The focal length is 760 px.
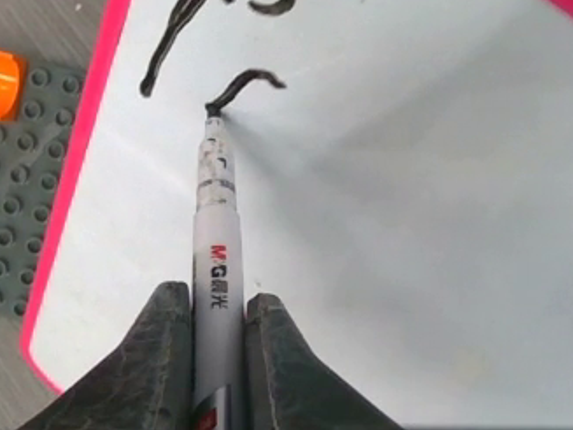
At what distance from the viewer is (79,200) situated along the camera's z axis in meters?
0.248

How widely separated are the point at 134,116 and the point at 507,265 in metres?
0.106

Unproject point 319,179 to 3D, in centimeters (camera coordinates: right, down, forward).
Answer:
(0.8, -0.8, 18.1)

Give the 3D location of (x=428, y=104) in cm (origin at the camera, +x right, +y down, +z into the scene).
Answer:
(2.8, -2.2, 15.3)

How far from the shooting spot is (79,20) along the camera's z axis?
367 mm

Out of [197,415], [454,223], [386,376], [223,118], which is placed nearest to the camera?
[197,415]

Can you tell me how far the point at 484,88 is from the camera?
143 mm

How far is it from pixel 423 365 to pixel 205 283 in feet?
0.276

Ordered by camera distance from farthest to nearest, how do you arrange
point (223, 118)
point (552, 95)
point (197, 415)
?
point (223, 118), point (552, 95), point (197, 415)

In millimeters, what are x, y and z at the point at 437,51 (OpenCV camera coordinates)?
(28, -31, 144)

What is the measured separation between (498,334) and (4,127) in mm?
271

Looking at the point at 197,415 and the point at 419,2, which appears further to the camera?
the point at 419,2

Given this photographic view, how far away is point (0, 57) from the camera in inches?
13.56

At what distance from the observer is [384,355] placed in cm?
20.6

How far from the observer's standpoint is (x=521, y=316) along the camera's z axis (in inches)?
6.92

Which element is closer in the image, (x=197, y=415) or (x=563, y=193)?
(x=197, y=415)

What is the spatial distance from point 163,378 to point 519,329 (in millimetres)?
106

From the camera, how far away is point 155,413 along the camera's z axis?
8.6cm

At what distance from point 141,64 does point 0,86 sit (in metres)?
0.183

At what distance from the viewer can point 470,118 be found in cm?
15.0

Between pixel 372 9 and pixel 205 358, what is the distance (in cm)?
7.5

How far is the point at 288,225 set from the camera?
0.641 ft

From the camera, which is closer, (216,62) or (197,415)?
(197,415)
